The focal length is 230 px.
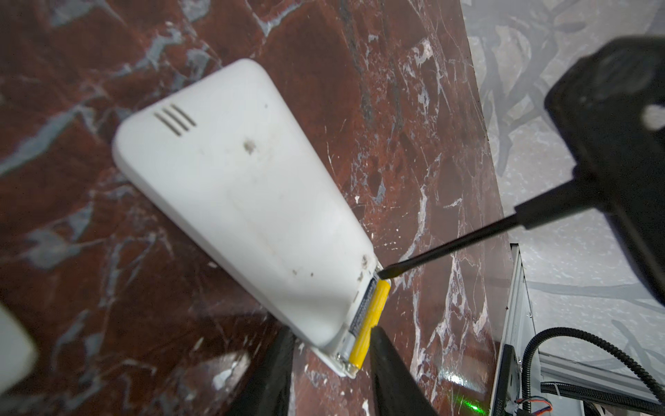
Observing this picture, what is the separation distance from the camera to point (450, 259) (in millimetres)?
231

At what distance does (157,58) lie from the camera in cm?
7.5

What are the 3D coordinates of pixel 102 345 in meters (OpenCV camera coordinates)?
(-0.060, 0.034, 0.062)

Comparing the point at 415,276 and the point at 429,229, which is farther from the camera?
the point at 429,229

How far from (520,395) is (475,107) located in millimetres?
388

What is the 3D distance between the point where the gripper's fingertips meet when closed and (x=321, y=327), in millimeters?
7

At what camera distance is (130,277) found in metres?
0.07

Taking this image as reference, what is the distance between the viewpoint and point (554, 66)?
1.130ft

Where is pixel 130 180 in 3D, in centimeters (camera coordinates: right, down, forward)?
(-5.7, -0.7, 6.7)

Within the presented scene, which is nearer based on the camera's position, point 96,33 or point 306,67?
point 96,33

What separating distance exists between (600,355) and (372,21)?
2.412 ft

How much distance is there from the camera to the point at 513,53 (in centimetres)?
36.4

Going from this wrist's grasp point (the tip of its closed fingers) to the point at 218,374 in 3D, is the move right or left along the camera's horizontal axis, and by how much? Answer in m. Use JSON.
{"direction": "left", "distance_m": 0.038}

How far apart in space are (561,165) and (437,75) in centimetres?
31.0

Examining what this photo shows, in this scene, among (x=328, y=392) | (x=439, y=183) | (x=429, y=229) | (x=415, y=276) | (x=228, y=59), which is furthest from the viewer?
(x=439, y=183)

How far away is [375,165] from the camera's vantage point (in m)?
0.16

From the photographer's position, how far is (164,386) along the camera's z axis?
70 mm

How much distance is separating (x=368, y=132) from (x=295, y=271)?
0.10 m

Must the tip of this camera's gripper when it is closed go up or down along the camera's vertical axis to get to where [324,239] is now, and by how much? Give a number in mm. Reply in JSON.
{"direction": "up", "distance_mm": 39}

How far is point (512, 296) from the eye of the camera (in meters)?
0.41

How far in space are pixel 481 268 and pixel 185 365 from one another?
0.33m

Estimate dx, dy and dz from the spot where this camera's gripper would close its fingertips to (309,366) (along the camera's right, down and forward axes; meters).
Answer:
(-0.009, 0.016, 0.012)

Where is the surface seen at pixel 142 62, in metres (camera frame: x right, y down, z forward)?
(-0.059, -0.042, 0.072)

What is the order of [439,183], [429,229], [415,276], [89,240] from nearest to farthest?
[89,240] < [415,276] < [429,229] < [439,183]

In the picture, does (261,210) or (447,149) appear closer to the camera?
(261,210)

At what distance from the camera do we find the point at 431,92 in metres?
0.23
